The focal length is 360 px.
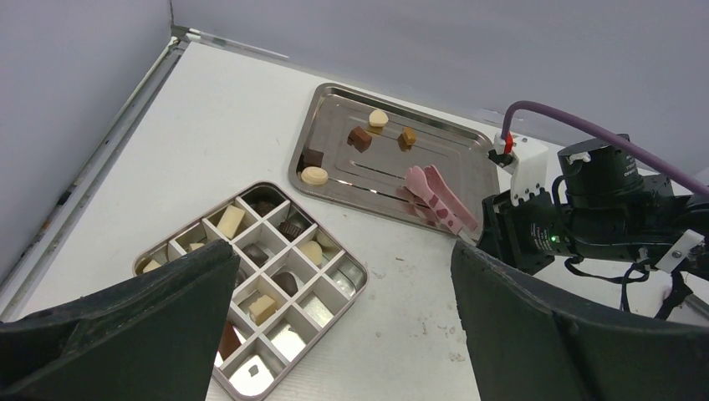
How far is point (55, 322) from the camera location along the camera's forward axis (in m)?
0.07

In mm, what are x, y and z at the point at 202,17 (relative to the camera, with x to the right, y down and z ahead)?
(-274, -343, 654)

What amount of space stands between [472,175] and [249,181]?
0.38 metres

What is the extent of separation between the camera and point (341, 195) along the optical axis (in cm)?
53.0

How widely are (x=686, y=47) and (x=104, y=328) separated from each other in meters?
0.88

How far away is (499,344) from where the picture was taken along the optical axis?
99 mm

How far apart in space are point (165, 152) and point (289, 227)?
21.6cm

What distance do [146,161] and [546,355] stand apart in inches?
20.65

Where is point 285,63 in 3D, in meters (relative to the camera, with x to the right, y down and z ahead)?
(-0.130, -0.276, 0.698)

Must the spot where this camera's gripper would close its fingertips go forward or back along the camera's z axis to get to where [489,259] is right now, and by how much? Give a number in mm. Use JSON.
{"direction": "back", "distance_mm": 34}

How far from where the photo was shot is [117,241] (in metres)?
0.41

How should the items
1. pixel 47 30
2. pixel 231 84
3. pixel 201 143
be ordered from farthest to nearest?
pixel 231 84
pixel 201 143
pixel 47 30

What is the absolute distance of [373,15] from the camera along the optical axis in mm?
625

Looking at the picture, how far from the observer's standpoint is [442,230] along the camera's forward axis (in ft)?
1.78

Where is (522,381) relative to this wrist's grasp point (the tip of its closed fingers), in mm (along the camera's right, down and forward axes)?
(46, 25, -63)

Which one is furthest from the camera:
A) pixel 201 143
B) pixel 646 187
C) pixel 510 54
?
pixel 510 54

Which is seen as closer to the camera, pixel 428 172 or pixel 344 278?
pixel 344 278

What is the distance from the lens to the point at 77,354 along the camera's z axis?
64 mm

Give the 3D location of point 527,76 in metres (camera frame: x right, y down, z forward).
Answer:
(0.335, -0.247, 0.686)

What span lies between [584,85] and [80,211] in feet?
2.79

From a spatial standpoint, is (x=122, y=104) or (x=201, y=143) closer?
(x=201, y=143)

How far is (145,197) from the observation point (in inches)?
17.85

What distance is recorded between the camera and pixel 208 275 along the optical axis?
0.395 feet

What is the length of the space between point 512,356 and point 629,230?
0.962ft

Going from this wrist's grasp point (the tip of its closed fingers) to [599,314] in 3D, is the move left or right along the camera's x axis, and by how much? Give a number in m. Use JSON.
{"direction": "right", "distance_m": 0.056}

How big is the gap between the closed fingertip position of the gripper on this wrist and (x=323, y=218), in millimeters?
354
